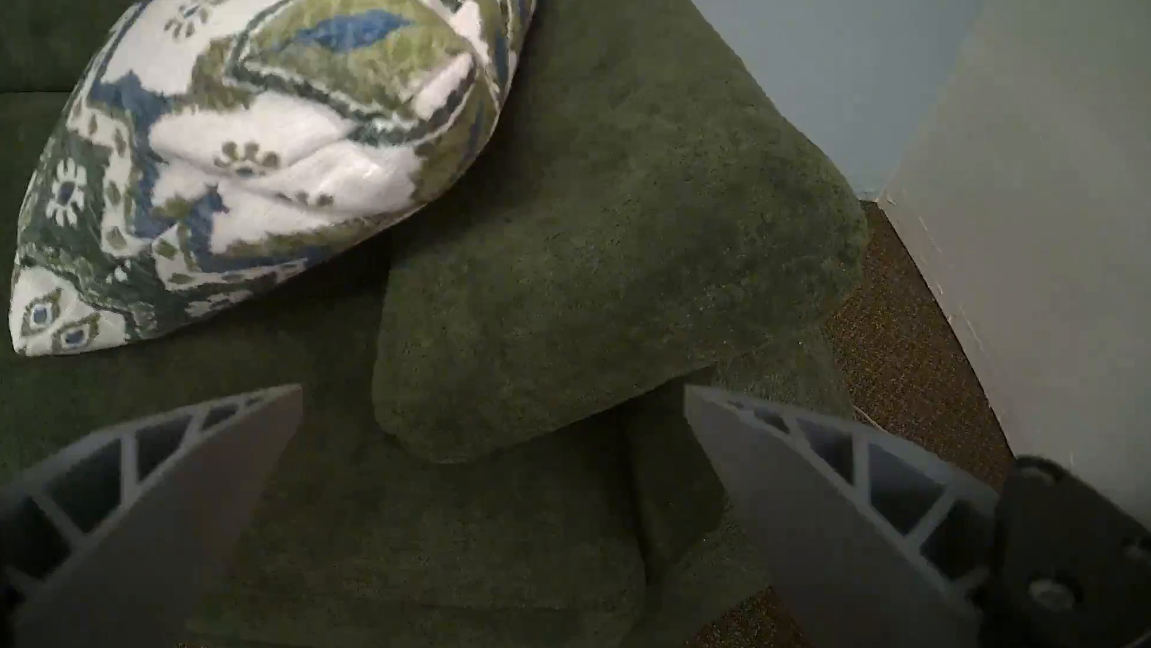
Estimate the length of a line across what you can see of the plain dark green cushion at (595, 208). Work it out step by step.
Physical size ~ 28.2 cm
Opposite edges: (373, 395), (751, 78)
Size in pixels = sqrt((751 - 373)**2 + (395 - 78)**2) = 493 px
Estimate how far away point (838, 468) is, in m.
0.079
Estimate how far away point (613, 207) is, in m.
0.276
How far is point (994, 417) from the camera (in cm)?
102.5
